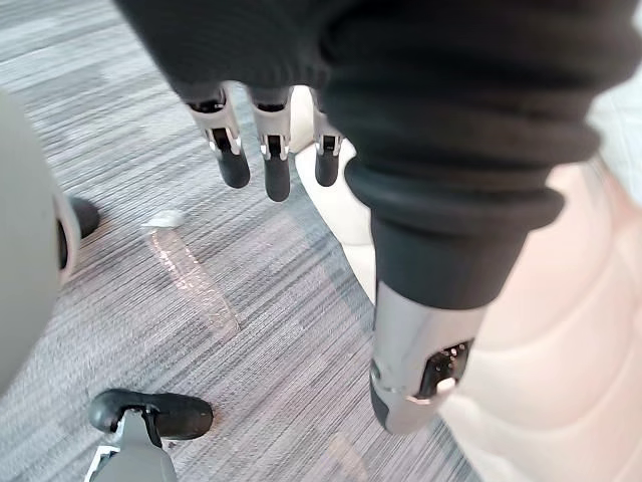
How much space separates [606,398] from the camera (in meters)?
0.428

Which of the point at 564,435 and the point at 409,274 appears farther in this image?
the point at 564,435

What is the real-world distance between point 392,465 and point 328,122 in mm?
877

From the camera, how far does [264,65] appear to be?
6.7 cm

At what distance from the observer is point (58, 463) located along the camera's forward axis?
18.49 inches

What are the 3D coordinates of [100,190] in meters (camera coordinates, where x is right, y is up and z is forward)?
(-0.404, 0.104, 0.536)

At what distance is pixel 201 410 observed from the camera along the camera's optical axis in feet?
1.784

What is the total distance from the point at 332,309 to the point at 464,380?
290 millimetres

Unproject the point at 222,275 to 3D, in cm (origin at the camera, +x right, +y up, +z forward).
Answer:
(-20.9, -5.1, 59.0)

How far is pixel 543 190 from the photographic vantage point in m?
0.062

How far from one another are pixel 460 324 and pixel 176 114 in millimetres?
687

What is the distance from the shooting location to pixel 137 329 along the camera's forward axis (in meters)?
0.527

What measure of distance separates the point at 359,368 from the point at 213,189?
50.6cm

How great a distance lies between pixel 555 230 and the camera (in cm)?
35.4

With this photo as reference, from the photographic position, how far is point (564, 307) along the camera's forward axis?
0.379 meters

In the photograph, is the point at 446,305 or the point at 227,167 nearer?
the point at 446,305
